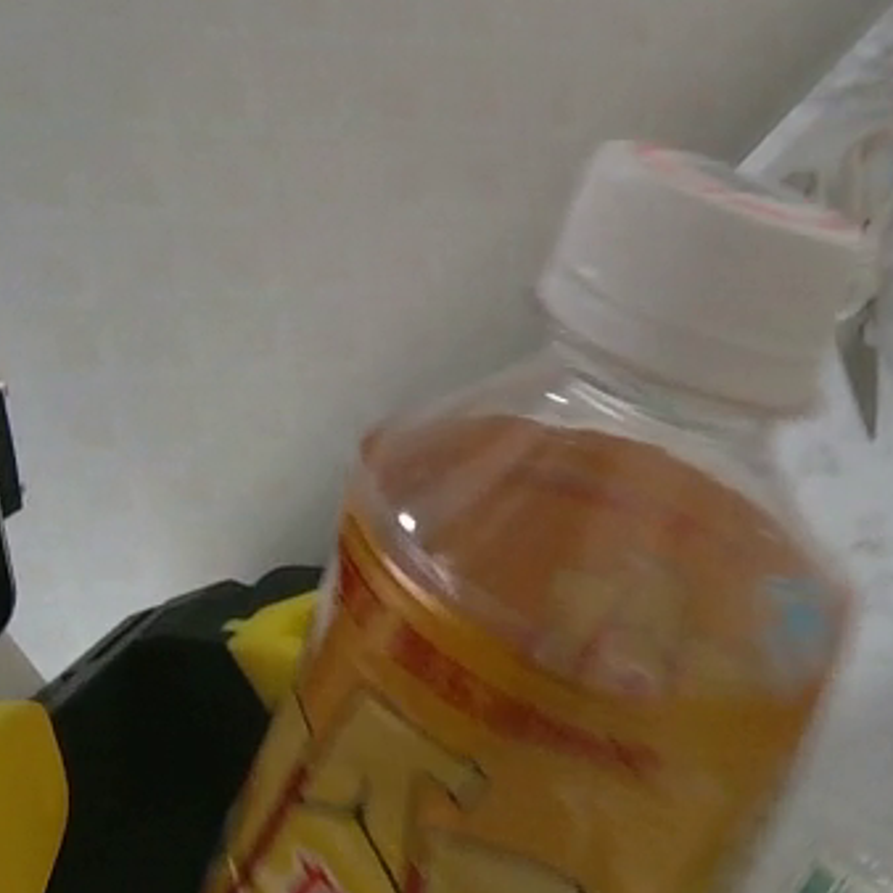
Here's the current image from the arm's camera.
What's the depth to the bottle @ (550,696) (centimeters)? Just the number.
9.4
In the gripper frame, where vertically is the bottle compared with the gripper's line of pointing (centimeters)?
0.5 up
